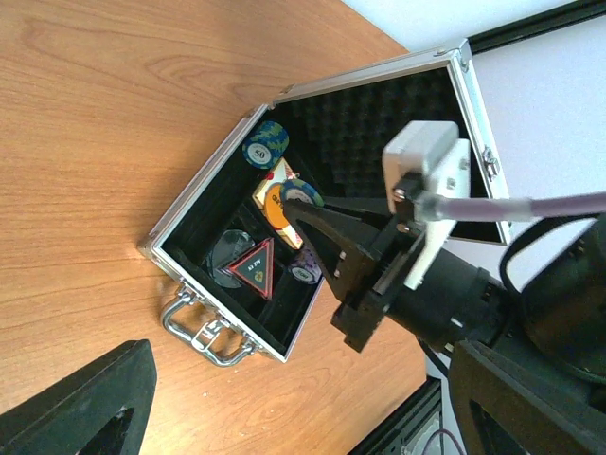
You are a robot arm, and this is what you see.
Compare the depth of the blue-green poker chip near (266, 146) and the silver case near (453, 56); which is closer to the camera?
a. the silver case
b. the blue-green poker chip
a.
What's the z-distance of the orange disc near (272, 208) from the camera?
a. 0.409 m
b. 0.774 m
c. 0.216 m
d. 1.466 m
a.
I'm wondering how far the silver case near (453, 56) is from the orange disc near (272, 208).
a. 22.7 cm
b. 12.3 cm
a.
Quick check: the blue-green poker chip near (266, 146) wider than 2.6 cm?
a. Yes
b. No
a.
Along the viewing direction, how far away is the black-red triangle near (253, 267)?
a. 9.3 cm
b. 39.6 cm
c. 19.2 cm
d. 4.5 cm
b.
